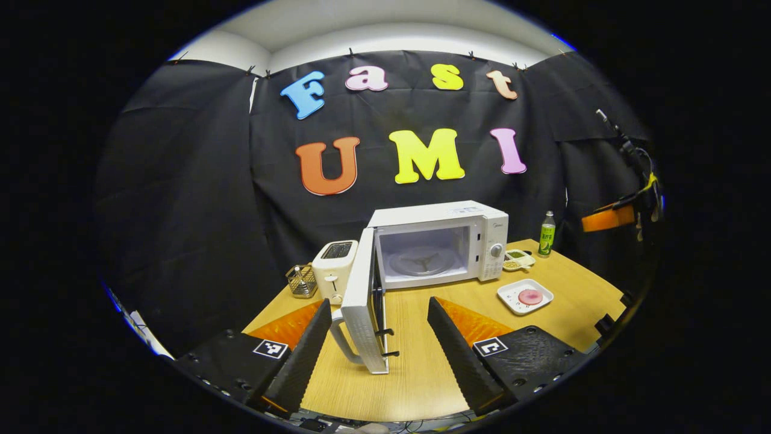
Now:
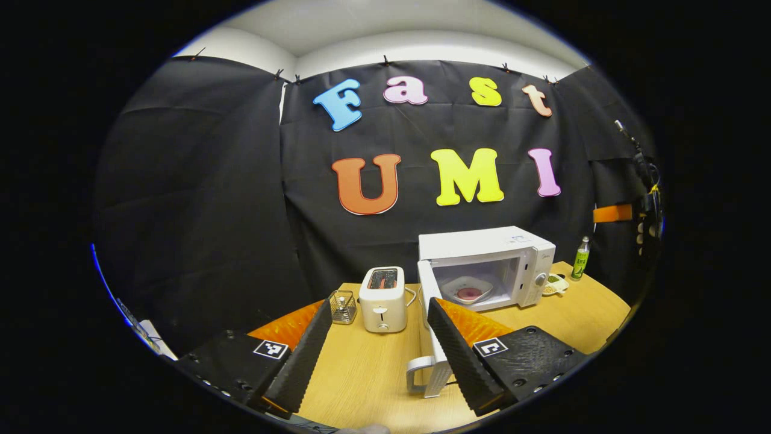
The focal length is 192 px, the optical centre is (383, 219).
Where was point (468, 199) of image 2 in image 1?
[427, 176]
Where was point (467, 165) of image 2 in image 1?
[426, 144]
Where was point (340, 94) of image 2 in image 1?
[305, 85]
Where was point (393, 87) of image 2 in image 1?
[355, 76]
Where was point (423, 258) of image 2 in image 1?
[369, 226]
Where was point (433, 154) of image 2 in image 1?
[392, 135]
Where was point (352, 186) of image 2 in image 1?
[314, 168]
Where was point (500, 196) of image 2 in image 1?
[460, 174]
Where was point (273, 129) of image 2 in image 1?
[243, 121]
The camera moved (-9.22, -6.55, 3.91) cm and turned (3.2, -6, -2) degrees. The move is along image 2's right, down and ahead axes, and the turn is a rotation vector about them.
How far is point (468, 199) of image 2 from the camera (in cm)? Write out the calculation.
In image 1: (427, 176)
Lens distortion: too large to triangulate
Estimated depth ≈ 86.5 cm
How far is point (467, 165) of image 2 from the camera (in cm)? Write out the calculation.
In image 1: (426, 144)
Lens distortion: too large to triangulate
Estimated depth ≈ 84.9 cm
